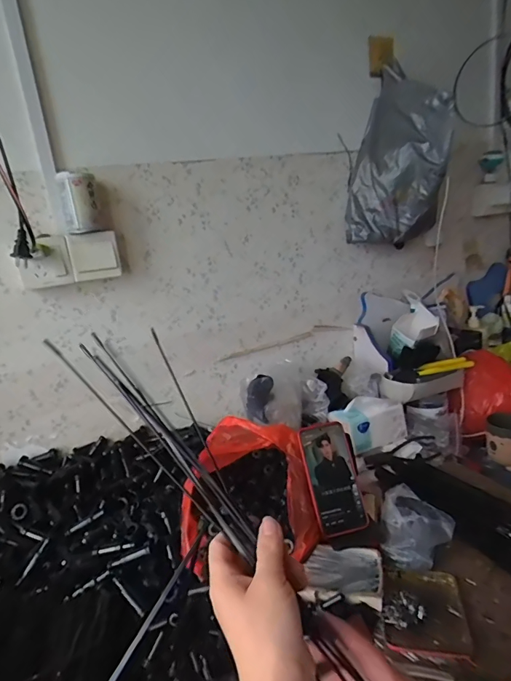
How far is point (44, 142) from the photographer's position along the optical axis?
712 mm

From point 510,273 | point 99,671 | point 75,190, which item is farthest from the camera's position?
point 510,273

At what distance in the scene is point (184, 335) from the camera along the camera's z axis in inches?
35.46

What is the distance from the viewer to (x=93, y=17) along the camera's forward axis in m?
1.065

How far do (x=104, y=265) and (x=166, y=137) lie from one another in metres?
0.611

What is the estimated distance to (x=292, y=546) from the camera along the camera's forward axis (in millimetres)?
581

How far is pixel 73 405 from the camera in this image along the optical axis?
2.725ft

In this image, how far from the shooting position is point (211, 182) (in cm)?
86.3

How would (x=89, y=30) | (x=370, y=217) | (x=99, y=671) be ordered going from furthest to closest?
(x=89, y=30) > (x=370, y=217) > (x=99, y=671)

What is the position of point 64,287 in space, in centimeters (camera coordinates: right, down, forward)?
(-37.0, -10.2, 78.4)

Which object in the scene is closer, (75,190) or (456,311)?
(75,190)

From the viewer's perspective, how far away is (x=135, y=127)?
3.938 feet

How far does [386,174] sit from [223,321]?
19.20 inches

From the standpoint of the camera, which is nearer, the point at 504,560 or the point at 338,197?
the point at 504,560

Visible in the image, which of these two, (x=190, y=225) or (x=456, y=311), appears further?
(x=456, y=311)

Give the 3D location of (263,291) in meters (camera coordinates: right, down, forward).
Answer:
(0.018, -0.116, 0.959)

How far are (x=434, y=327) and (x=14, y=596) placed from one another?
99.2 centimetres

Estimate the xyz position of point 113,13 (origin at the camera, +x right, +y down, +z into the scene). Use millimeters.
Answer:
(-360, -832, 1030)

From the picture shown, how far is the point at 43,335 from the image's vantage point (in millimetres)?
782

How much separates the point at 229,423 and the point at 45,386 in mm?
383

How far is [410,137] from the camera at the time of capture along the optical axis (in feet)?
2.914

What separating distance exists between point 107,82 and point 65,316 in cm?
78.4

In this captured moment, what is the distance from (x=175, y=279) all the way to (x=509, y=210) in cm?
101.4
